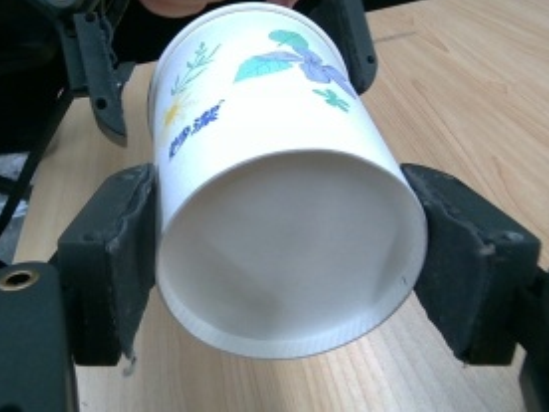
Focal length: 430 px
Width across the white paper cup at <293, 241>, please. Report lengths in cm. 4.4cm
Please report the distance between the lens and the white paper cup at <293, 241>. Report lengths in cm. 8.1cm
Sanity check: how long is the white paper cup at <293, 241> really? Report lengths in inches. 3.4in
